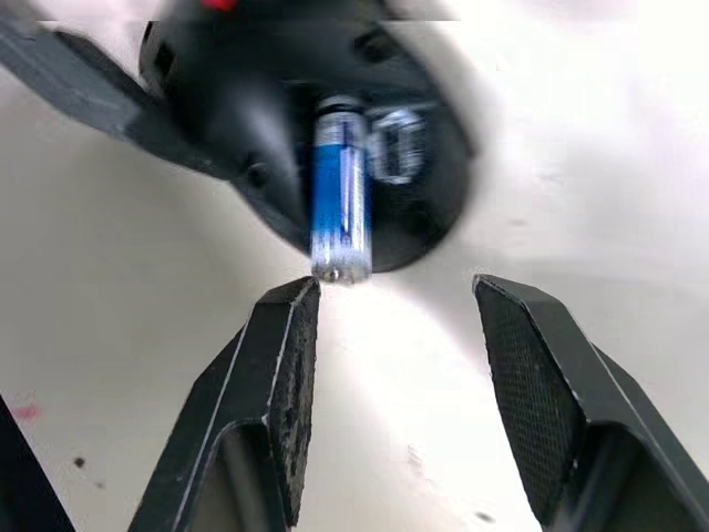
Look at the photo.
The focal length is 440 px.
* **point (338,187) distance from viewpoint (millimeters):** 104
* **range to point (545,487) (millimeters):** 67
* **point (535,254) camera range (millimeters):** 115
* **point (373,242) distance to camera (millimeters):** 120
